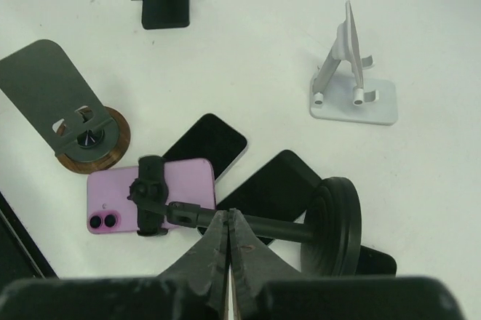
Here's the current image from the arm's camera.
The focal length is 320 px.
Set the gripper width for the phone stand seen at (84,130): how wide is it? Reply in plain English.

It measures about 70 mm.

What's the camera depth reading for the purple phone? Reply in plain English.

Its depth is about 352 mm.

